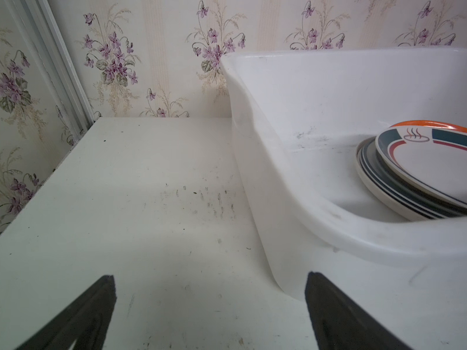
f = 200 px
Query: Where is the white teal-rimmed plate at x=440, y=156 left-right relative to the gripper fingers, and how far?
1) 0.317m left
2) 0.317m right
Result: 2)
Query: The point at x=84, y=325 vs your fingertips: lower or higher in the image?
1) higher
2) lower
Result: 2)
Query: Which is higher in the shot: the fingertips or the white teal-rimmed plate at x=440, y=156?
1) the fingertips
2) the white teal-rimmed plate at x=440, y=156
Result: 2)
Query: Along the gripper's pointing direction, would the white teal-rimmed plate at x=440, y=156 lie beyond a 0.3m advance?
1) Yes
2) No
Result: 2)
